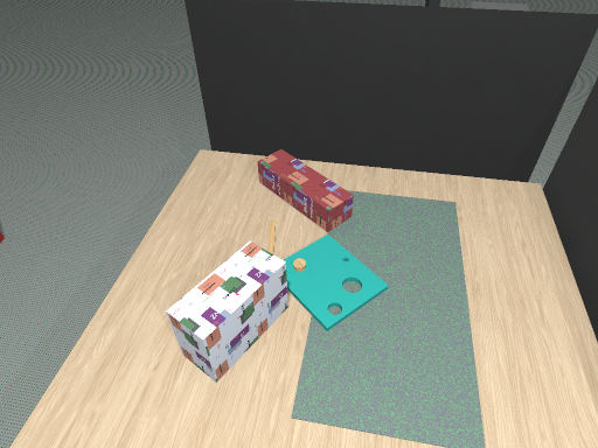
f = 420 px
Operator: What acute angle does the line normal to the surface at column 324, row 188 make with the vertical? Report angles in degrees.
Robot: 0 degrees.
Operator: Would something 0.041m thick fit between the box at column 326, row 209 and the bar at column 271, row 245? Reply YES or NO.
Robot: YES.
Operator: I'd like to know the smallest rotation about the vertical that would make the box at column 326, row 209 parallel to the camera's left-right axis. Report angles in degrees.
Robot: 48 degrees.
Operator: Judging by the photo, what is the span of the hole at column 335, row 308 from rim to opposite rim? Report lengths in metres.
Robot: 0.028m.
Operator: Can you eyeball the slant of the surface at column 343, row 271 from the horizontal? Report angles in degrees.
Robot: 1 degree.
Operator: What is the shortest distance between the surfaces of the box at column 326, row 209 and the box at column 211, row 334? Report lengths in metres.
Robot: 0.214m.
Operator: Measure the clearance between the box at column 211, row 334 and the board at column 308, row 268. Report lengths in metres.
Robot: 0.024m.
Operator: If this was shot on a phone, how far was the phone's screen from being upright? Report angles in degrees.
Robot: 43 degrees.
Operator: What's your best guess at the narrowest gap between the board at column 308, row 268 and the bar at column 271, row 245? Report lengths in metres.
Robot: 0.017m.
